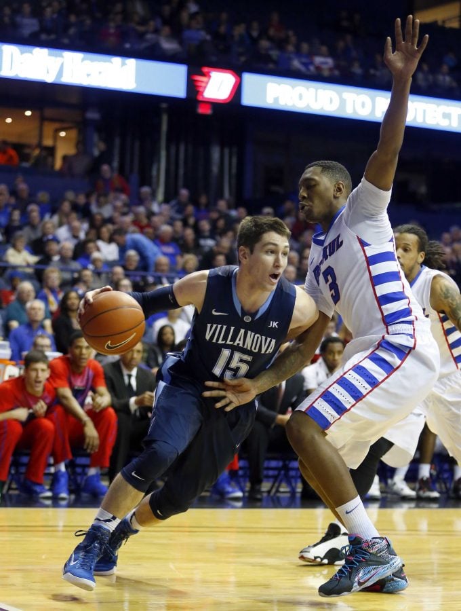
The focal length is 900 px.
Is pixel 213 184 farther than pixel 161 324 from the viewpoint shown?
Yes

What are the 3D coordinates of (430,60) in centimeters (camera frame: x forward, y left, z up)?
(2234, -499, 609)

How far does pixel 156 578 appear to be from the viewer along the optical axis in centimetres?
406

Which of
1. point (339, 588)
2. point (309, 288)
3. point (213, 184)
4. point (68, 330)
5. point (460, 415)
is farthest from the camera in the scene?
point (213, 184)

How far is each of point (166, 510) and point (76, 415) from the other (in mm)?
3561

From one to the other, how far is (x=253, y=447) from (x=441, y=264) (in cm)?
301

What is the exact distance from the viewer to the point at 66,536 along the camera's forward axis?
5.22m

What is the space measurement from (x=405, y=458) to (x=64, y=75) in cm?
1227

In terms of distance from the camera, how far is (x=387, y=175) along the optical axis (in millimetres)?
3828

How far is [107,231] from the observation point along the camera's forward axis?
12875 mm

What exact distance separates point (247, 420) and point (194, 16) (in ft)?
52.9

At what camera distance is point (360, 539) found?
147 inches

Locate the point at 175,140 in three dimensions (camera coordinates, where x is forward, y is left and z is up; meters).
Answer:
(20.61, 1.27, 3.79)

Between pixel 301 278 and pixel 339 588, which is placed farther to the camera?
pixel 301 278

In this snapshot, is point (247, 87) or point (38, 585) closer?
point (38, 585)

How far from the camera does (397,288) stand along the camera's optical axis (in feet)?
12.9

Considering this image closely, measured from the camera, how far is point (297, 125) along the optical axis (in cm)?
2192

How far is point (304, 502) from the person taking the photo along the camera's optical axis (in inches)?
305

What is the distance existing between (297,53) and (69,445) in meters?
13.6

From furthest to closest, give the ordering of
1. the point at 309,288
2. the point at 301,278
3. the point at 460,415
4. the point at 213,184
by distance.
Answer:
1. the point at 213,184
2. the point at 301,278
3. the point at 460,415
4. the point at 309,288

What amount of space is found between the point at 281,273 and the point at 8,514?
124 inches

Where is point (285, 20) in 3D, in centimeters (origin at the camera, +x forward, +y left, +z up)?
(2228, -136, 708)

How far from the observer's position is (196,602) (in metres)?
3.53
